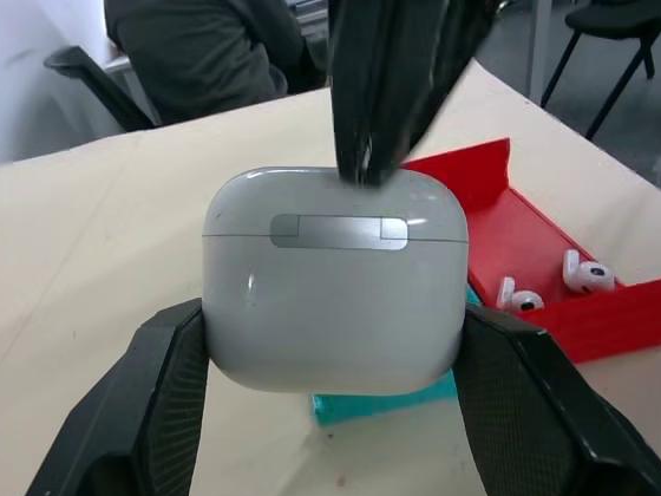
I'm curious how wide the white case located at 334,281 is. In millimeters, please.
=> 52 mm.
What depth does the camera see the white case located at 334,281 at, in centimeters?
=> 8.7 cm.
